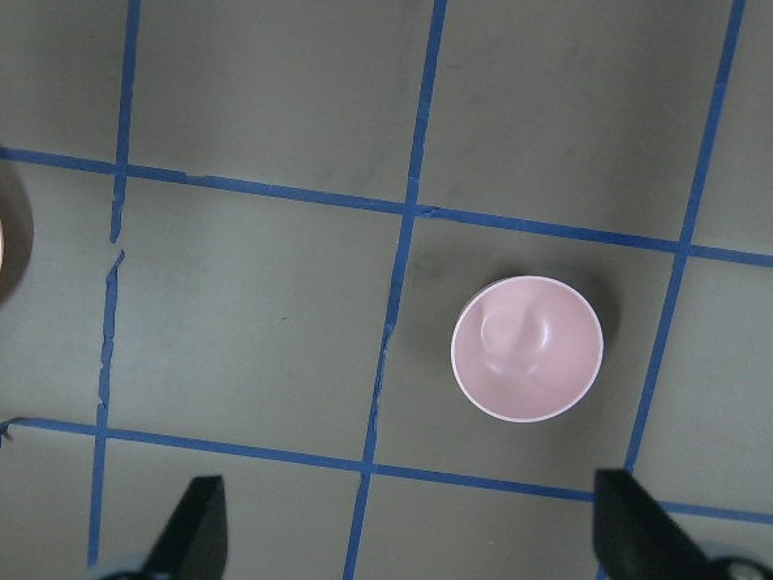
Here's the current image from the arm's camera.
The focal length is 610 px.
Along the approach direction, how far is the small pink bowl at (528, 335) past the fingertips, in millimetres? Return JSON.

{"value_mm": 367}

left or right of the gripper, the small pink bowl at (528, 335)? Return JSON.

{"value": "right"}

